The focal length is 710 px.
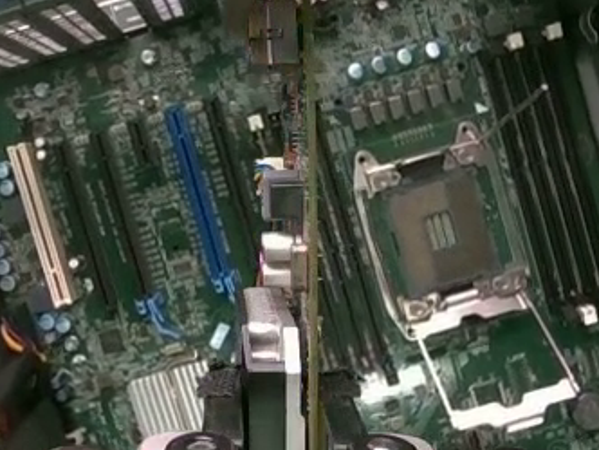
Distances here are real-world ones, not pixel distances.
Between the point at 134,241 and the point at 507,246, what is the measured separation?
19.5 cm

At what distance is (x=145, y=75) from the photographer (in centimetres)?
36.1

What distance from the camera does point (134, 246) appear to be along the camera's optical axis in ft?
1.207

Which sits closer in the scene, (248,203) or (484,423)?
(484,423)

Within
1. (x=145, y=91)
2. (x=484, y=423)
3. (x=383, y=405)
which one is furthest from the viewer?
(x=383, y=405)

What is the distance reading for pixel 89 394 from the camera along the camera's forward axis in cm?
37.3

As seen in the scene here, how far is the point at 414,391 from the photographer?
0.386 meters

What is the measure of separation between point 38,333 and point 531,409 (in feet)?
0.801

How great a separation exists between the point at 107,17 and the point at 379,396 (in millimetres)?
236

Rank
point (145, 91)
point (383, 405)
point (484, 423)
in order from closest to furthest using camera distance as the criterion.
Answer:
point (484, 423) → point (145, 91) → point (383, 405)

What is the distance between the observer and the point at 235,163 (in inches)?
14.43

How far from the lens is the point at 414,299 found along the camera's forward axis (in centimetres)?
38.0

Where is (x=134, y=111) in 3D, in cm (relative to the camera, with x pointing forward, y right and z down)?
(36.2, -8.6, -5.9)

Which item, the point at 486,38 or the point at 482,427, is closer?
the point at 482,427

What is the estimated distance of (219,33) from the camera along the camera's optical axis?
1.185 feet

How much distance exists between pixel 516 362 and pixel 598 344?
0.044m

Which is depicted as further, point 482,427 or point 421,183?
point 421,183

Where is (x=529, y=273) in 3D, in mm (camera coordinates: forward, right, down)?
(381, 118, 25)

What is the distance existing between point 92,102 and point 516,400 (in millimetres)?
254

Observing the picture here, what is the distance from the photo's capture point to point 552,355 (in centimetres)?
39.0

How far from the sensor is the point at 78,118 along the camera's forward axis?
361 mm

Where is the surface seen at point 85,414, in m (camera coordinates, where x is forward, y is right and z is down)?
(0.374, -0.113, 0.100)

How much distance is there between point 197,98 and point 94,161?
6.3 cm
